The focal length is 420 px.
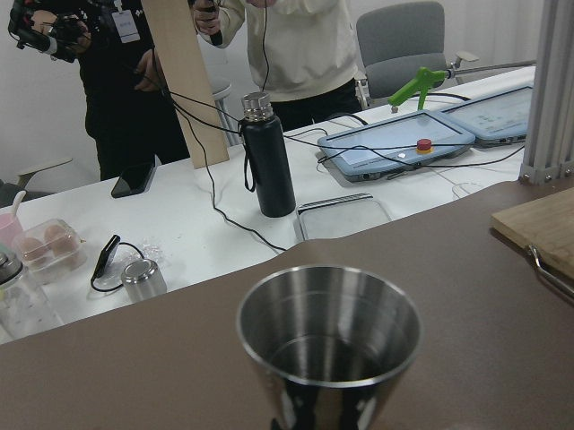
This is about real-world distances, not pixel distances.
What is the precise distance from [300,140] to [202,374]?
2.670 ft

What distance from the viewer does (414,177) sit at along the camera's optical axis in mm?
840

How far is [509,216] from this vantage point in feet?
1.591

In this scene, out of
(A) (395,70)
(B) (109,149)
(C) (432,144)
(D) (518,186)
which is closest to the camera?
(D) (518,186)

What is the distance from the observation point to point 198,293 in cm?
48.3

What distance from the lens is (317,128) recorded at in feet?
3.809

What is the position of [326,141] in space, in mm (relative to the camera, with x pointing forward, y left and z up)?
(1001, -92, 184)

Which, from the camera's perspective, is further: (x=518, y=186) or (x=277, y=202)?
(x=277, y=202)

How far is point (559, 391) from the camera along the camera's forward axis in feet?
1.038

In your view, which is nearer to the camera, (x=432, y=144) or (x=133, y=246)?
(x=133, y=246)

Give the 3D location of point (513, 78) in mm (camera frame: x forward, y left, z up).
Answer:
(1245, -676, 417)

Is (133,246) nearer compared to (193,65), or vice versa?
(133,246)

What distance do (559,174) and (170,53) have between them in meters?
0.782

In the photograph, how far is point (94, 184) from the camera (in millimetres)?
1071

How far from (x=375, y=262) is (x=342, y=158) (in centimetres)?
46.1

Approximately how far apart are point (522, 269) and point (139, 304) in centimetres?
42.0

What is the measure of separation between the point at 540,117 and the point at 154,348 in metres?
0.524

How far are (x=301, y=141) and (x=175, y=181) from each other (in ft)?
1.122

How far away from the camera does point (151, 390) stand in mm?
379

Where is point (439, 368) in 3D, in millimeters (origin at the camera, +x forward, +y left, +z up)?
(351, -127, -127)

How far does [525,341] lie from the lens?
0.359m

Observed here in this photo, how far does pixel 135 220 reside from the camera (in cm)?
87.3

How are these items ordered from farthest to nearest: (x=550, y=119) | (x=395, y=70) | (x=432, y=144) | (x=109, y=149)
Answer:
(x=395, y=70)
(x=109, y=149)
(x=432, y=144)
(x=550, y=119)
